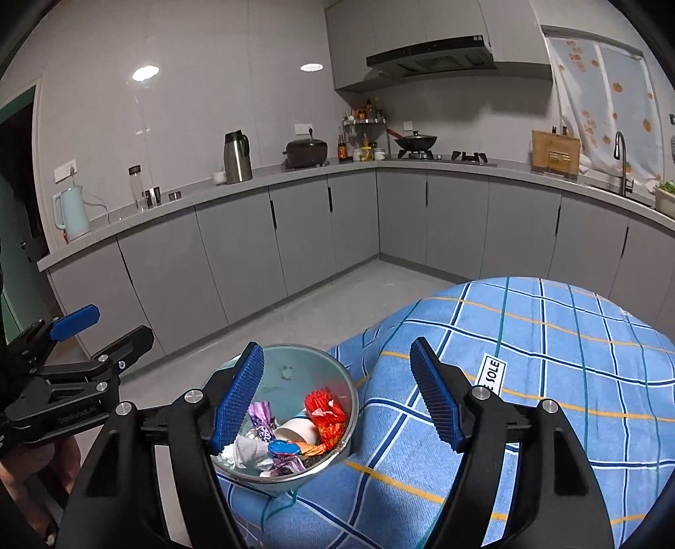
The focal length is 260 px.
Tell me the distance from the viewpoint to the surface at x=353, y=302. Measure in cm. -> 158.0 cm
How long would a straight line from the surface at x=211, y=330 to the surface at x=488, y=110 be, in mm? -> 2322 mm
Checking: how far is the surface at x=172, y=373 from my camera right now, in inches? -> 42.4 in
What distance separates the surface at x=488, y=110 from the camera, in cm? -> 136.0 cm
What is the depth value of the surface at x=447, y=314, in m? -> 0.380 m
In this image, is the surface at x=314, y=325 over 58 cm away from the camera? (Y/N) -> Y
